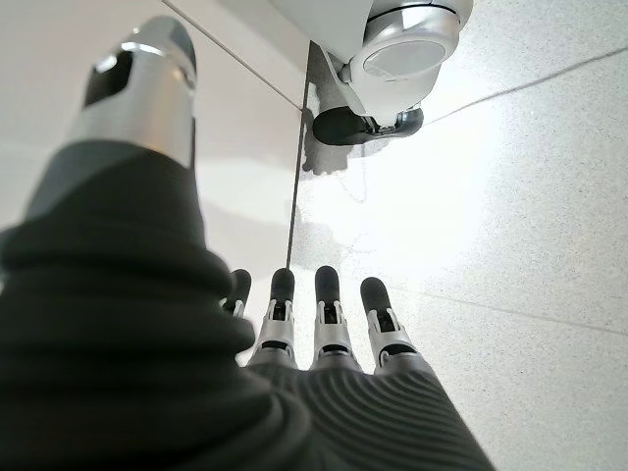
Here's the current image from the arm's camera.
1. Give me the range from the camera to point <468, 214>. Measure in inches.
About 20 inches.
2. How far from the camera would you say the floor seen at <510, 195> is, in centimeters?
About 49 centimeters.
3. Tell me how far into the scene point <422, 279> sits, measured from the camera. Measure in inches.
About 21 inches.
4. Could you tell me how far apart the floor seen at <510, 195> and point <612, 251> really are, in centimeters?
About 16 centimeters.
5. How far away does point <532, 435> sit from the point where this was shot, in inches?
About 21 inches.
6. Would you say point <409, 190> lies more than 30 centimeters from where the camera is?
Yep.
